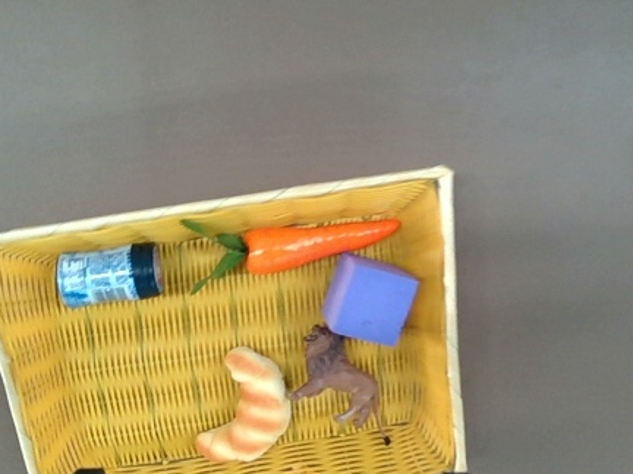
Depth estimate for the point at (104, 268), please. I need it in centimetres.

47.5

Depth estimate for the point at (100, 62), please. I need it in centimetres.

49.4

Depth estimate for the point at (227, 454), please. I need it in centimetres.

52.7

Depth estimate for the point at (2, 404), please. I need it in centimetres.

52.1

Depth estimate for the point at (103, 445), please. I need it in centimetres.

53.8

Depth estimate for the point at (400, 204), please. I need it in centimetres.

51.3

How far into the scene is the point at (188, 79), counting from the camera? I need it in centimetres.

50.3

